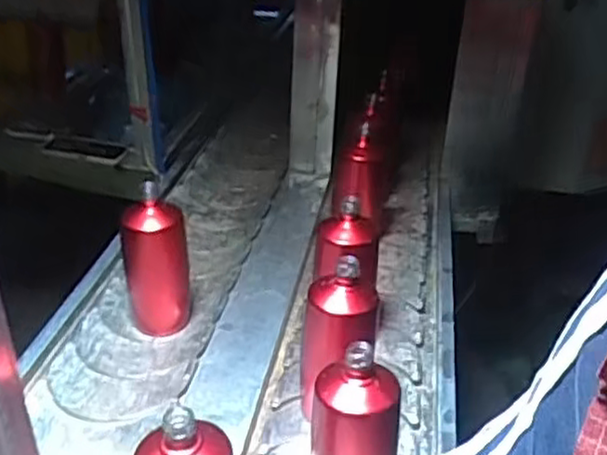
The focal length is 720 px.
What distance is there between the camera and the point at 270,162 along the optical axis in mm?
1422

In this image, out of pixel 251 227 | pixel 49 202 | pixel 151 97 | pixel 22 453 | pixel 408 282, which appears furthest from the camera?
pixel 49 202

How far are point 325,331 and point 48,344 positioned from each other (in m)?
0.40

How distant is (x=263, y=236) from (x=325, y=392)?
22.53 inches

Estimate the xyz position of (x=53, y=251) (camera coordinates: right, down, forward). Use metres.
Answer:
(-0.647, 0.061, 1.891)

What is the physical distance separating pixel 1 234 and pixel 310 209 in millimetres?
977

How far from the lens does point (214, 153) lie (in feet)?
4.83

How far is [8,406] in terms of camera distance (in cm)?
36.7

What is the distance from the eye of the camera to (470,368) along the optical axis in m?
1.82

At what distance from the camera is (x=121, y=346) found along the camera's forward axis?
3.125 feet

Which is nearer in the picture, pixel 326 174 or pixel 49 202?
pixel 326 174

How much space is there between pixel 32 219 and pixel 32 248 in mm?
143

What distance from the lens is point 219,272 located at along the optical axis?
1.11m

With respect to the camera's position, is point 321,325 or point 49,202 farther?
point 49,202

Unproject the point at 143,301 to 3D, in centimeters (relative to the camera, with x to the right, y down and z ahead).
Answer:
(-22.0, 10.2, 100.0)

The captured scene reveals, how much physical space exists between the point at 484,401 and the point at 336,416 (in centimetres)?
118.3

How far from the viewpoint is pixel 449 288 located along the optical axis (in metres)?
1.05

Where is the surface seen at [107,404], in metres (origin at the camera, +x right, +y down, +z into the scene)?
(-0.230, 0.208, 0.856)

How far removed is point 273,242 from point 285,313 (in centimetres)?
17.7

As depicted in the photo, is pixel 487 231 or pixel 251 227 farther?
pixel 487 231

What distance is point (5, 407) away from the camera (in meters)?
0.36

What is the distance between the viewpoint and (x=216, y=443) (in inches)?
23.09

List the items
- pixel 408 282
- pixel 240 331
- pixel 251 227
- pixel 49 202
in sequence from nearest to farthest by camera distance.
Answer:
pixel 240 331 < pixel 408 282 < pixel 251 227 < pixel 49 202
